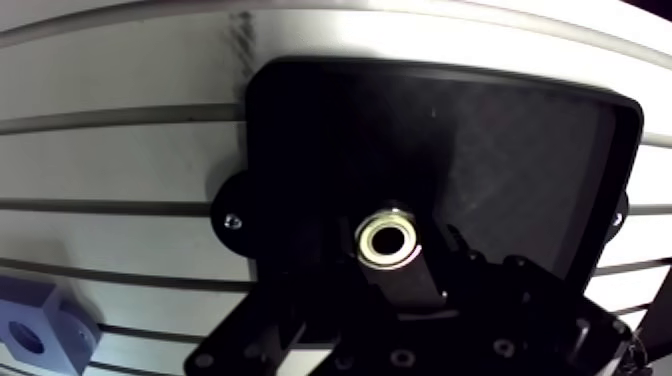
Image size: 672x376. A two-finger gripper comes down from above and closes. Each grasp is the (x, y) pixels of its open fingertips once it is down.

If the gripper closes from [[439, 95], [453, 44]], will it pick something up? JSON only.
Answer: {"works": true}

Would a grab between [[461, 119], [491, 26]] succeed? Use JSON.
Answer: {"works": true}

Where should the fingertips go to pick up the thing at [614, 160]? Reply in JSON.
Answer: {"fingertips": [[475, 102], [488, 44]]}

